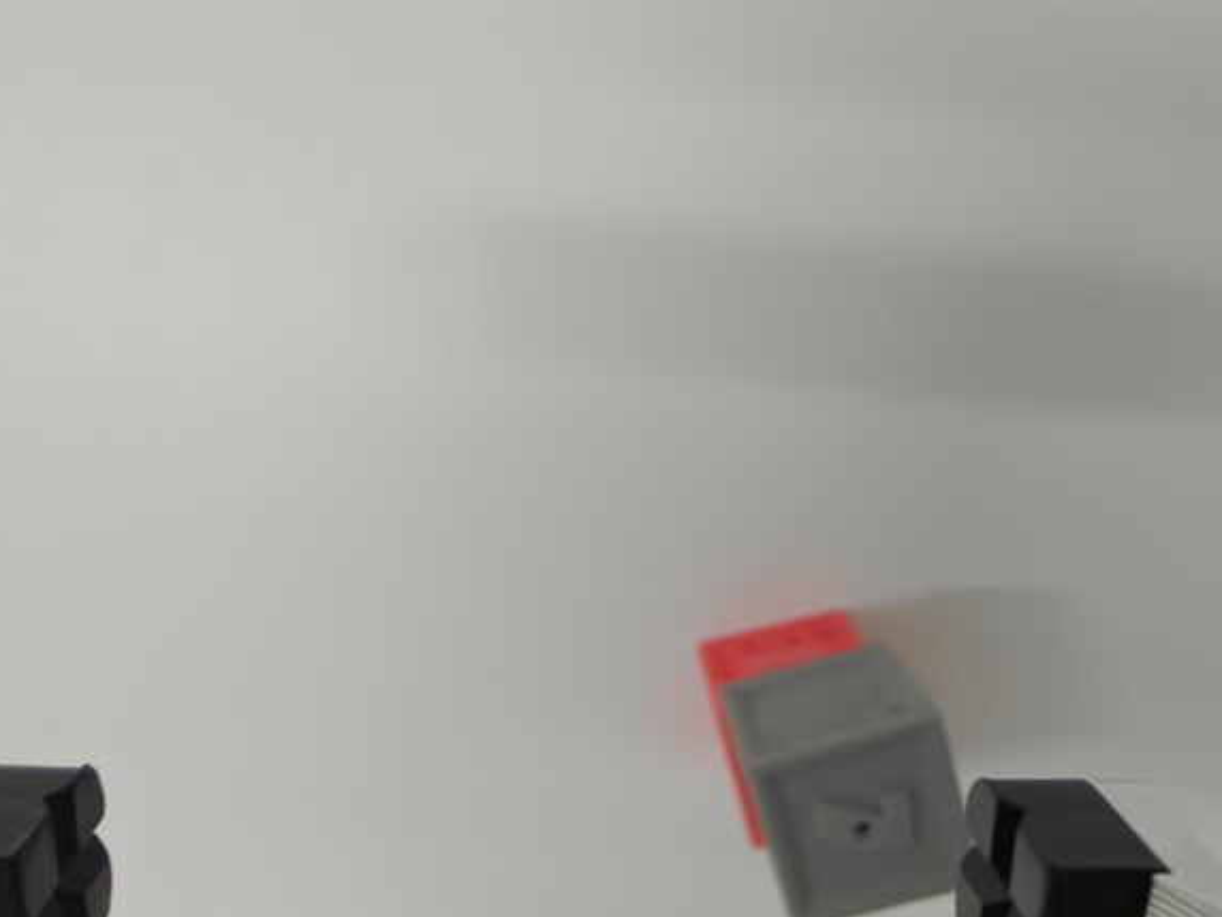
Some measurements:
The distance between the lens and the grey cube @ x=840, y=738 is 0.293 m.
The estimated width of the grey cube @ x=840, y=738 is 0.053 m.
